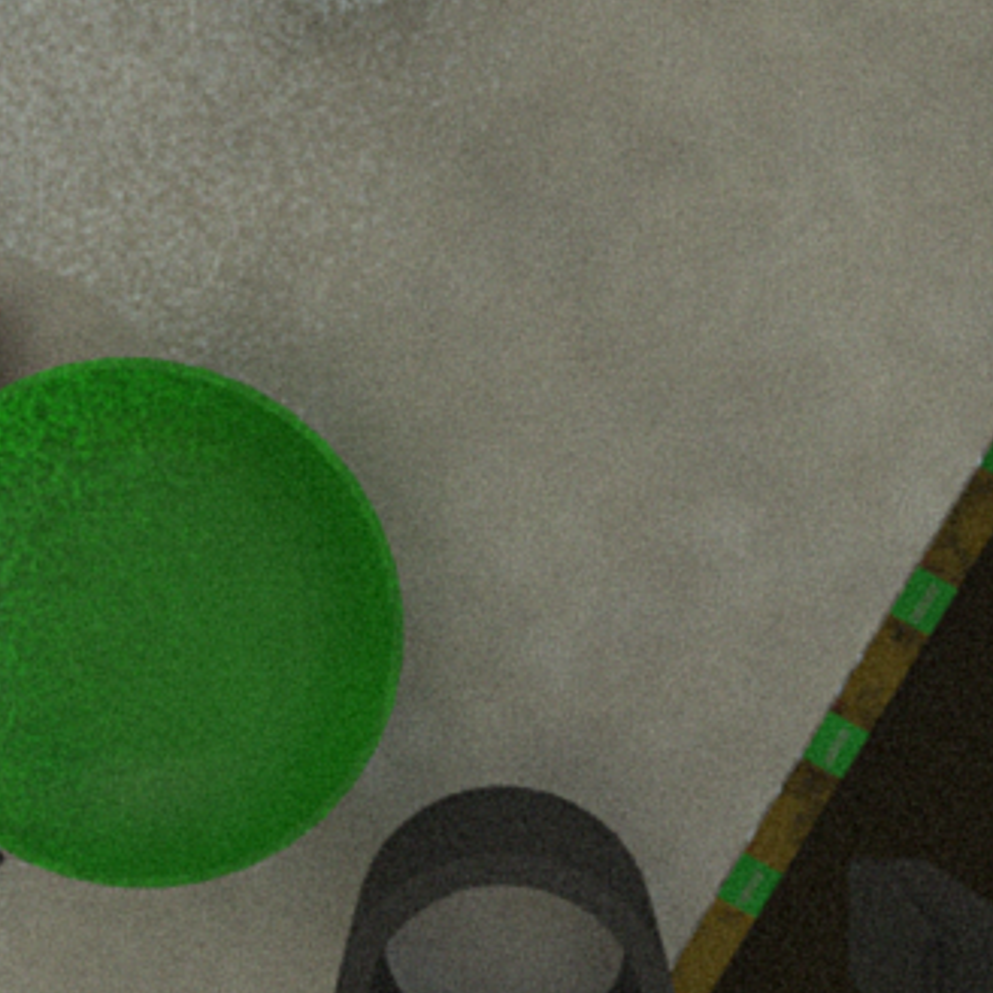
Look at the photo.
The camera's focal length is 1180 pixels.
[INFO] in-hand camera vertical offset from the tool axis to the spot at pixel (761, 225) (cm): up by 10.8
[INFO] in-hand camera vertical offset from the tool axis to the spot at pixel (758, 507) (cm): up by 2.5
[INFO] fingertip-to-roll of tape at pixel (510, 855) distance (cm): 20.3
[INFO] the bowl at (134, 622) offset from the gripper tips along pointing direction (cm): 23.7
